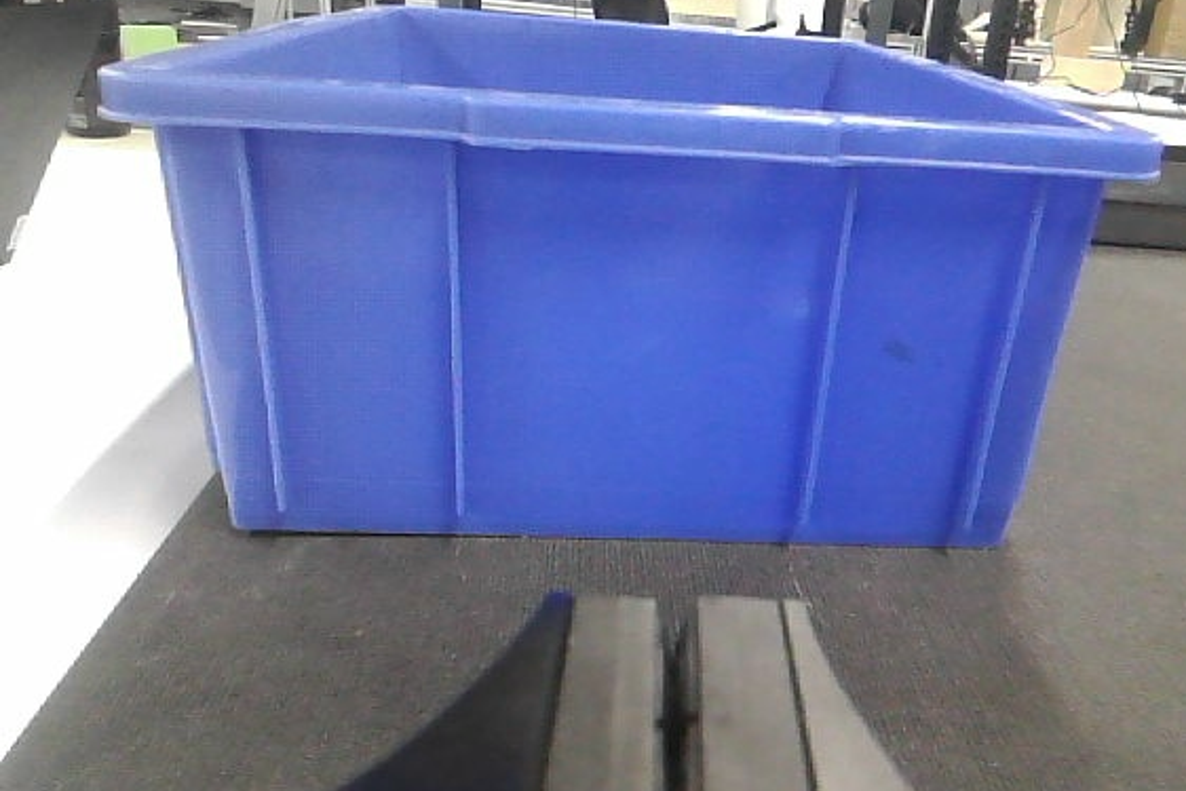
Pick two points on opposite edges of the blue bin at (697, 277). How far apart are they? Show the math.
Physical span ≈ 31.9 cm
Endpoints: (182, 265), (1074, 286)
Span in pixels = sqrt((1074 - 182)^2 + (286 - 265)^2) = 892 px
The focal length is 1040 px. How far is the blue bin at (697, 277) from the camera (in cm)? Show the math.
Depth = focal length * physical span / span in pixels = 1040 * 31.9 / 892 = 37.2 cm
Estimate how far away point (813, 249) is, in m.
0.372
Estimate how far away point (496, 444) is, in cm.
40.0
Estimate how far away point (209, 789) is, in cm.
28.9
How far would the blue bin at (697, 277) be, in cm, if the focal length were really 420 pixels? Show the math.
Depth = focal length * physical span / span in pixels = 420 * 31.9 / 892 = 15.0 cm
